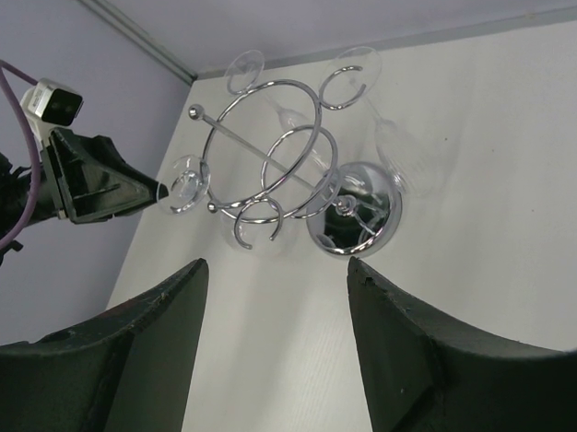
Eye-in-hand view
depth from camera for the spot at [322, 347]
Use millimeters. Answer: 495 mm.
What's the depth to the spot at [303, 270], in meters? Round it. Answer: 0.55 m.
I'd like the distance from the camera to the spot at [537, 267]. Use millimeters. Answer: 384 mm.
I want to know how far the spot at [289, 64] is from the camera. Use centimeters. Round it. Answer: 74 cm.
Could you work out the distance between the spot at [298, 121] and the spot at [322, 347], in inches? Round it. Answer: 15 in.
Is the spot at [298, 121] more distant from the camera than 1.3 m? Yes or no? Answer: No.
